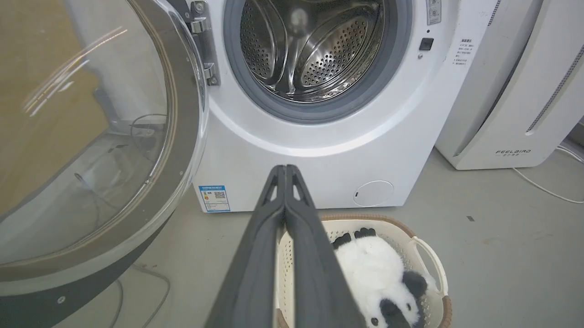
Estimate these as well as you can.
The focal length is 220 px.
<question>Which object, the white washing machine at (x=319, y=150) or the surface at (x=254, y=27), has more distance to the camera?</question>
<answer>surface at (x=254, y=27)</answer>
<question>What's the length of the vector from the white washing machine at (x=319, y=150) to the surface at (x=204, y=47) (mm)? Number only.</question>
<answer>327</answer>
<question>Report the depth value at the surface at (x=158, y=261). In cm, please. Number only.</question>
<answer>57.9</answer>
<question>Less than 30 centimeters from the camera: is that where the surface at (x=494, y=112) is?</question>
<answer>no</answer>
